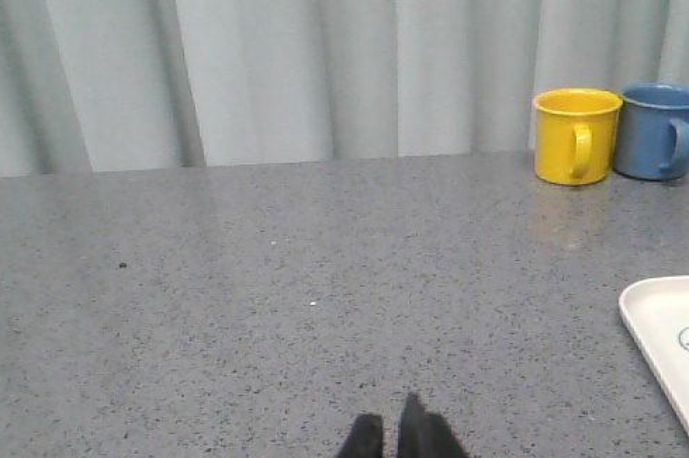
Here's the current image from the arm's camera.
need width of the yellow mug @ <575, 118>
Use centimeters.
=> Close to 6.6 centimeters.
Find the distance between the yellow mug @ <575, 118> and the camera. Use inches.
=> Estimated at 23.0 inches.
